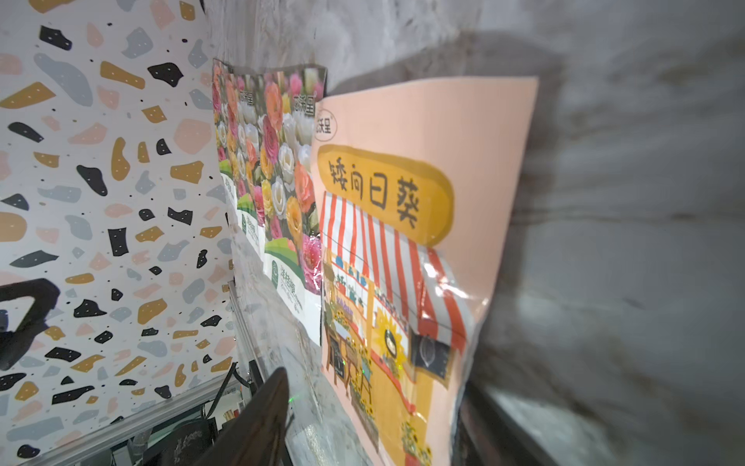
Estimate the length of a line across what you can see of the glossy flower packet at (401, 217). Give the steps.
True size ≈ 16.8 cm
Edge pixels: (356, 428), (431, 79)
Size in pixels = √((431 - 356)² + (428 - 79)²) = 357 px
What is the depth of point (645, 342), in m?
0.052
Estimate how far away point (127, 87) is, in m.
0.398
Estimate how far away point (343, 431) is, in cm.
18.7
